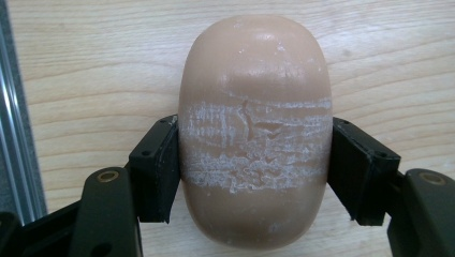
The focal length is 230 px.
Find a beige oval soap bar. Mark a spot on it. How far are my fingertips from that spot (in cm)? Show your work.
Where the fingertips would meet: at (247, 144), depth: about 11.4 cm
Beige oval soap bar: at (254, 108), depth: about 6.8 cm
Forward = object depth - fingertip depth = 6.8 - 11.4 = -4.6 cm
Right of the fingertips: about -0.2 cm
Down from the fingertips: about -1.3 cm
Straight-line distance = sqrt(forward^2 + right^2 + down^2) = sqrt((-4.6)^2 + (-0.2)^2 + (-1.3)^2) = 4.8 cm
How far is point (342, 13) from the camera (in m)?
0.113
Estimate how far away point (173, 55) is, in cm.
11.4
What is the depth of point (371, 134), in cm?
11.8
